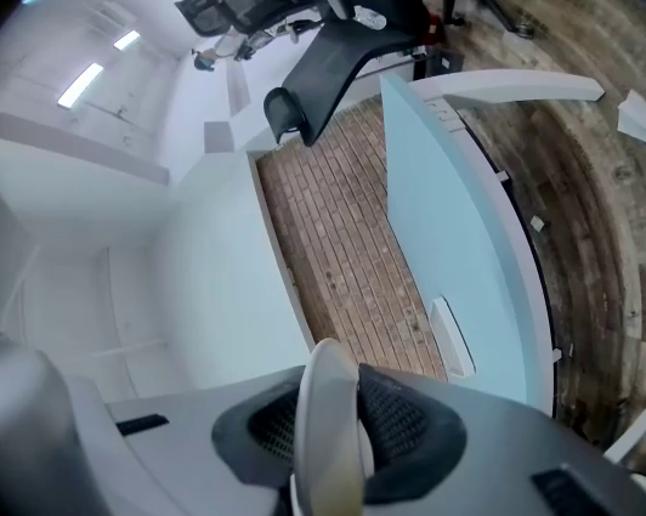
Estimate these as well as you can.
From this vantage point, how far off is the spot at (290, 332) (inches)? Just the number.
39.2
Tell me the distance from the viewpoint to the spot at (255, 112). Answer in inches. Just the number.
47.1
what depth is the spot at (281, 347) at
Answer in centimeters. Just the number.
101.1
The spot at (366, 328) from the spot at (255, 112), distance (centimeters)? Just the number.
170.3
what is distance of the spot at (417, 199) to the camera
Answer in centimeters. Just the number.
36.1
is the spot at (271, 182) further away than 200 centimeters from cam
no
